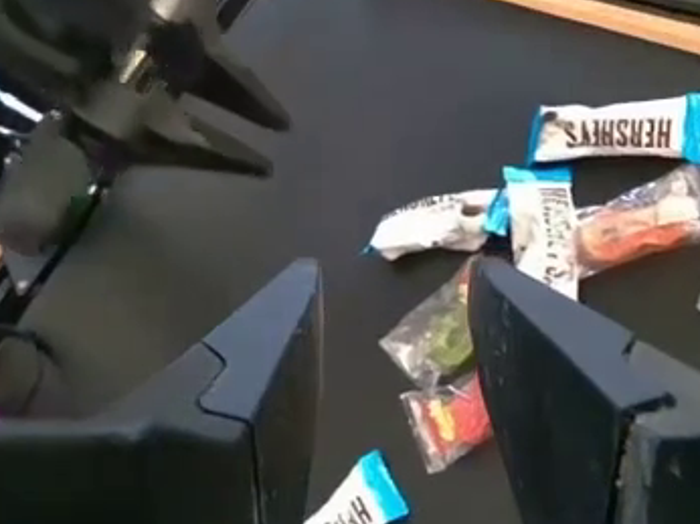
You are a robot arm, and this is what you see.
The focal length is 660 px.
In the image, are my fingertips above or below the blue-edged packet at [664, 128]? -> below
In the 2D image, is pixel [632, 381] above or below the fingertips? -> below
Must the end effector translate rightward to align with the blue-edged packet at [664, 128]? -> yes
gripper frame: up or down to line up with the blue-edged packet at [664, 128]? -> down
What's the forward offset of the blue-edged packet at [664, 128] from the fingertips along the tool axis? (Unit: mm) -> 197 mm
